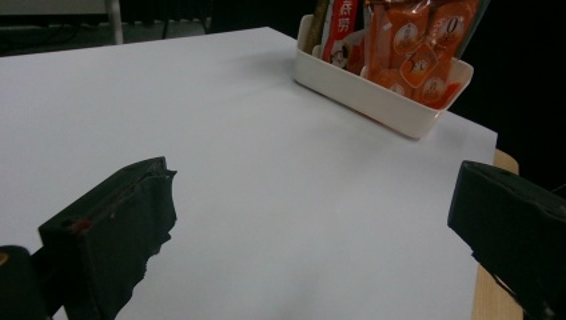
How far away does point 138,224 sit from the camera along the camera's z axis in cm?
7.0

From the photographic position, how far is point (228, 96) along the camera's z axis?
36.6 centimetres

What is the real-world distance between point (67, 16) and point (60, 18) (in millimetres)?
37

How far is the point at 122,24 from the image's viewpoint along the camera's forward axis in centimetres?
206.1

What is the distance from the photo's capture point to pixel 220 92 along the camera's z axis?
0.369 meters

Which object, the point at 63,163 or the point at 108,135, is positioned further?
the point at 108,135

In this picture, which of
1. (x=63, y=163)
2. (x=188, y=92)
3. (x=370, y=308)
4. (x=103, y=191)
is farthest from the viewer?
(x=188, y=92)

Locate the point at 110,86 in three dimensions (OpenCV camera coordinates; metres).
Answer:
(-0.193, -0.083, 0.321)

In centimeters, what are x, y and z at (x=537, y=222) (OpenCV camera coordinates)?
(5.7, 1.4, 6.4)

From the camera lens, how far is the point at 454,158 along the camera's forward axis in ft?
1.262

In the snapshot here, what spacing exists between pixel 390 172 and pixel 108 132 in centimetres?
28.6

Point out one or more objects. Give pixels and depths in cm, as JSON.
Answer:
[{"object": "tray", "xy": [373, 94], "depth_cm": 38.3}]

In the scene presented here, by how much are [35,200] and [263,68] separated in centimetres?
35.0

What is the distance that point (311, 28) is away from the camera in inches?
16.42

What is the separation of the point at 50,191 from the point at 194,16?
8.561 ft

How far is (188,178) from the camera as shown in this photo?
0.795 feet

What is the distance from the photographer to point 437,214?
0.284 metres

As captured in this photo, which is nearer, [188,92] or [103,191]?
[103,191]
